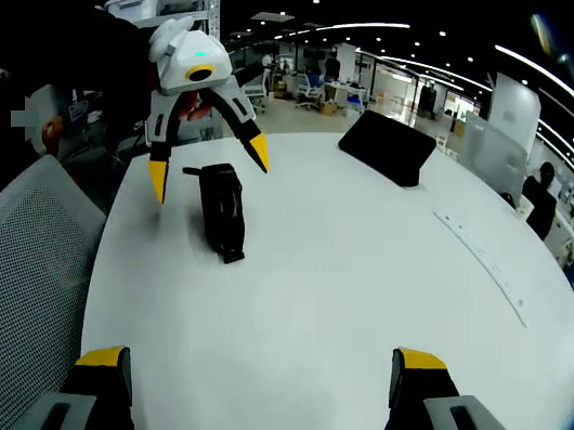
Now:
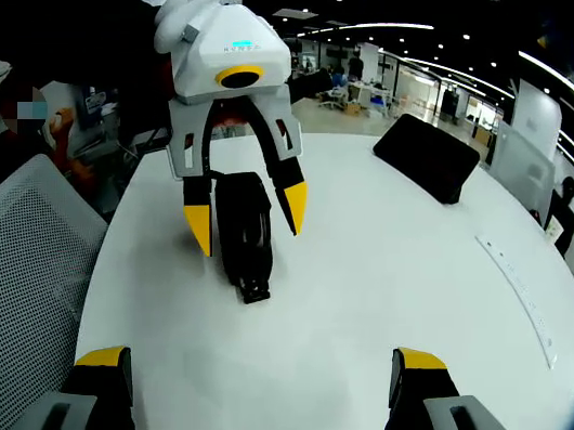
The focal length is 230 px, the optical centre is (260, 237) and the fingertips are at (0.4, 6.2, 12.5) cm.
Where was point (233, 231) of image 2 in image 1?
[212, 205]
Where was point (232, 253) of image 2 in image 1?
[212, 223]
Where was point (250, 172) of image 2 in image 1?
[225, 163]
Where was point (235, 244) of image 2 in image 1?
[214, 215]
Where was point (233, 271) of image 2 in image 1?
[214, 239]
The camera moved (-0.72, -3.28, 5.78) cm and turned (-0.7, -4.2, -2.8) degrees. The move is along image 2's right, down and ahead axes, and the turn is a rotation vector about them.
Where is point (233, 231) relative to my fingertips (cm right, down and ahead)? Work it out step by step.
Same point in image 1: (212, 205)
Lens distortion: small
Corrected for the turn = (212, 205) rotated by (0.7, 4.2, 2.8) degrees = (231, 201)
Disparity in y = 201 - 231 = -30 px
Pixels from centre = 201 - 237 = -36 px
Depth = (focal length × move down - pixels from centre × move ahead) / disparity = (230 × (-3.28) - (-36) × 5.78) / (-30) = (-754.4 - (-208.08)) / (-30) = -546.32 / (-30) = 18.2 cm
Right of the camera = (x - centre x) × depth / focal length = (233 - 260) × 18.2 / 230 = -2.1 cm
Down from the camera = (y - centre y) × depth / focal length = (231 - 237) × 18.2 / 230 = -0.5 cm
From the fingertips = (right, down, depth) - fingertips = (-2.1, -0.5, 18.2) - (0.4, 6.2, 12.5) = (-2.5, -6.7, 5.7) cm
Between the fingers? no
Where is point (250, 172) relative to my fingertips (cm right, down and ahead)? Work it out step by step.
Same point in image 1: (225, 163)
Lens distortion: too large to triangulate
Depth by eye ≈ 22.7 cm
Right of the camera ≈ -1.0 cm
Down from the camera ≈ -6.6 cm
From the fingertips = (right, down, depth) - fingertips = (-1.0, -6.6, 22.7) - (0.4, 6.2, 12.5) = (-1.4, -12.8, 10.2) cm
Between the fingers? no
